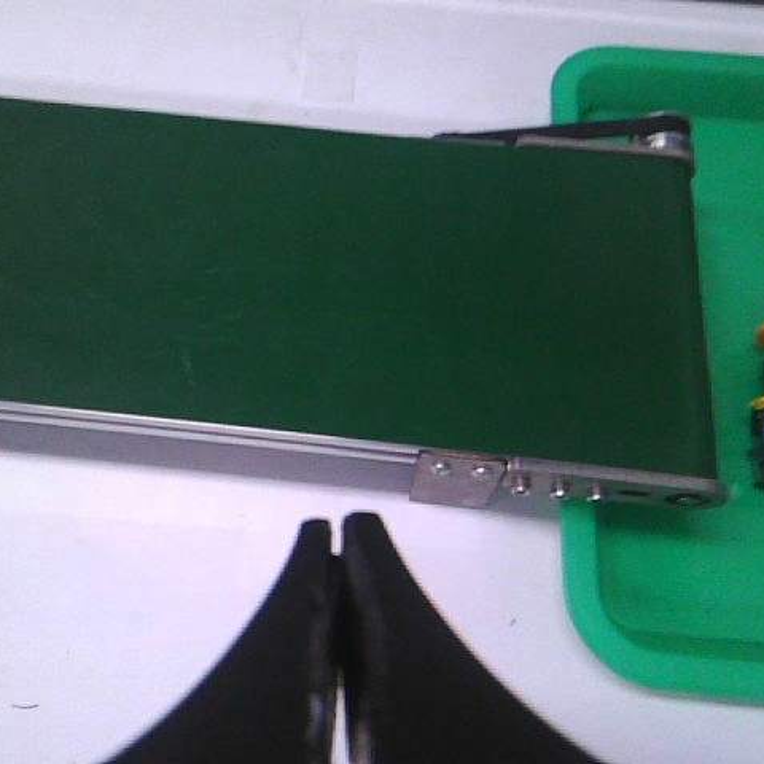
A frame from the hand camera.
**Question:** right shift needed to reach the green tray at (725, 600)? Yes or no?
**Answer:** yes

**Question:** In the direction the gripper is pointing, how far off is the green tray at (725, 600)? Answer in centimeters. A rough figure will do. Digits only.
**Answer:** 18

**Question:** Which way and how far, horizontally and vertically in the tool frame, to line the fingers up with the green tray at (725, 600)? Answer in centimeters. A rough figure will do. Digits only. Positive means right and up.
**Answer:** (16, -14)

